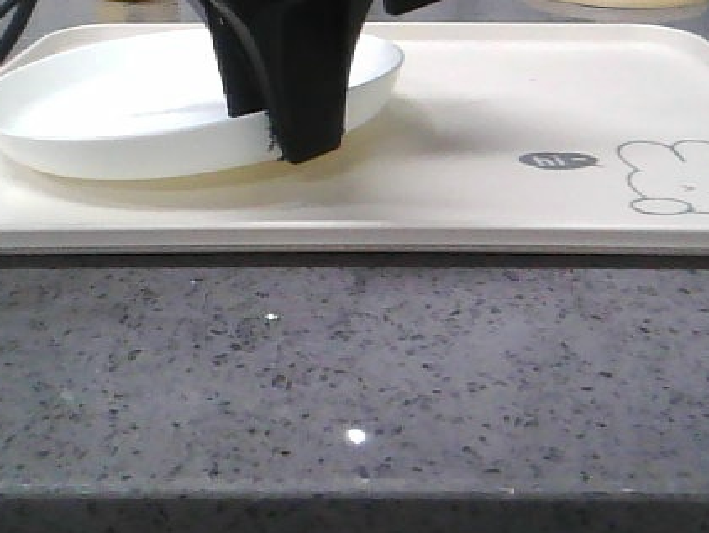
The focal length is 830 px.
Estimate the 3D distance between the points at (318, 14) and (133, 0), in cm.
39.7
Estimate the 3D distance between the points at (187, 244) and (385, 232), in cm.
6.3
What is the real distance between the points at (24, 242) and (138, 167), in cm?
4.6
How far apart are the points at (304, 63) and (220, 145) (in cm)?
4.1
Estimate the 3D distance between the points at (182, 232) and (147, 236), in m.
0.011
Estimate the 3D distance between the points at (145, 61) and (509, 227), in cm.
25.2
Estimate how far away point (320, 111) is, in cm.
28.8
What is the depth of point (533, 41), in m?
0.498
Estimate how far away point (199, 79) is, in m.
0.441
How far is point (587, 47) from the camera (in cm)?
49.8
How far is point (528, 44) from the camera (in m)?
0.498
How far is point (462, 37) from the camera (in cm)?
50.0
